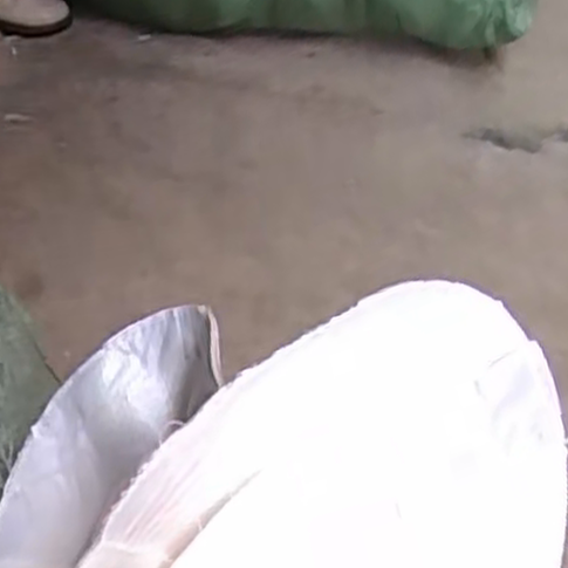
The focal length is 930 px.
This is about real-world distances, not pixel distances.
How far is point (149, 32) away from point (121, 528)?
125.2 centimetres

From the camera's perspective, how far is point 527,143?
1.26 metres

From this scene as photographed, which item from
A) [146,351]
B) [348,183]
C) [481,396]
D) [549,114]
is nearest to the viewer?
[481,396]

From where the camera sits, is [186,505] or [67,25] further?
[67,25]

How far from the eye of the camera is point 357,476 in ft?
1.20

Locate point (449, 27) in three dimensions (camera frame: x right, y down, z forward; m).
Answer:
(0.247, -0.385, 1.406)

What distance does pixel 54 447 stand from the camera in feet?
1.51

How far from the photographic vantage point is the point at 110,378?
450 mm

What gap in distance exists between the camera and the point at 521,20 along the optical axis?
53.60 inches

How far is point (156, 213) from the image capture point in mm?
1162

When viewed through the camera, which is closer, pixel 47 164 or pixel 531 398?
pixel 531 398

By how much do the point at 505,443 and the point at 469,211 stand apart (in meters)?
0.80

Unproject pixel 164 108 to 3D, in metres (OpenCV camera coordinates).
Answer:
(-0.182, -0.268, 1.395)

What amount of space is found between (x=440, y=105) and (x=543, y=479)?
1.14m

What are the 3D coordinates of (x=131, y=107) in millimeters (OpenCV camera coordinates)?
(-229, -266, 1374)

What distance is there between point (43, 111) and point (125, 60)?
207 mm

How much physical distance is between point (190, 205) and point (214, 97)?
32.6cm

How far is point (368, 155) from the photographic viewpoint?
117.7 cm

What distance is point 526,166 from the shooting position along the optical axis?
1236 millimetres

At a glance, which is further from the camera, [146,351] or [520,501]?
[146,351]

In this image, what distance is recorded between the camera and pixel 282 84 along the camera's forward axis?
142.0 cm

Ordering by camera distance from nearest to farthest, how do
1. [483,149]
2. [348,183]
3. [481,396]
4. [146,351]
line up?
[481,396] < [146,351] < [348,183] < [483,149]

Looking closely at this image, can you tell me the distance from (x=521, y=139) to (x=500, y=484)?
0.97m
